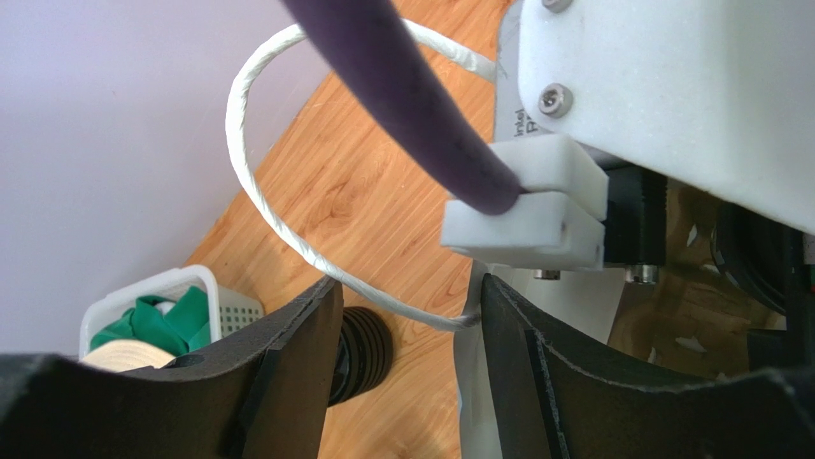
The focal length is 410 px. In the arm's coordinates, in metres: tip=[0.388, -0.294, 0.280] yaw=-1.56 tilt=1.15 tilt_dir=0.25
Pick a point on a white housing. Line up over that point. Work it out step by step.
White housing: pixel (612, 67)
Going straight down, the gripper lands at: (549, 311)
Error right in the picture ~ 0.072 m
Error up in the picture ~ 0.025 m
Picture right, in the arm's axes = (cos(yaw), sin(yaw)) = (cos(-1.56), sin(-1.56)) = (0.011, -1.000)
Picture up, in the arm's axes = (-sin(yaw), cos(yaw)) = (1.000, 0.011)
Move = error right * picture right + error up * picture up = 0.072 * (0.011, -1.000) + 0.025 * (1.000, 0.011) = (0.026, -0.072) m
Goal = tip + move = (0.388, -0.294) + (0.026, -0.072) = (0.414, -0.366) m
Length of the move = sqrt(0.026**2 + (-0.072)**2) = 0.077 m
Lined up already (within 0.02 m)? 0.077 >= 0.02, so no
